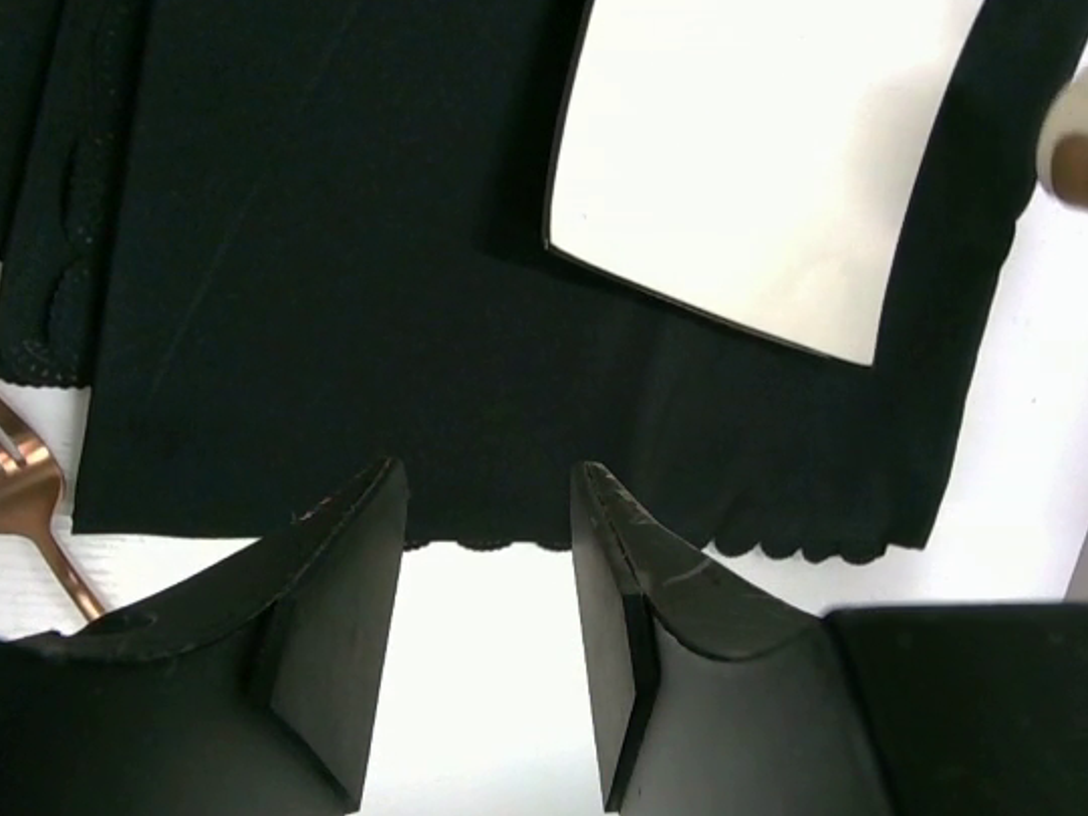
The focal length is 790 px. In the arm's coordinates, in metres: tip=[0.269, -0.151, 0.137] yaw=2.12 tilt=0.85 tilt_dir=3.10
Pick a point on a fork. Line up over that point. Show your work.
Fork: at (7, 492)
Where the gripper would land: (299, 361)
Gap right in the image: about -0.084 m
Gap up in the image: about -0.030 m
Image right, in the arm's axes = (cos(yaw), sin(yaw)) = (cos(2.12), sin(2.12)) = (-0.522, 0.853)
Image up, in the arm's axes = (-sin(yaw), cos(yaw)) = (-0.853, -0.522)
Move = gap right * image right + gap up * image up = -0.084 * (-0.522, 0.853) + (-0.030) * (-0.853, -0.522) = (0.069, -0.056) m
Target = tip + move = (0.269, -0.151) + (0.069, -0.056) = (0.338, -0.207) m
Distance to move = sqrt(0.069^2 + (-0.056)^2) = 0.089 m
Lined up before the move (within 0.02 m)? 0.089 >= 0.02, so no
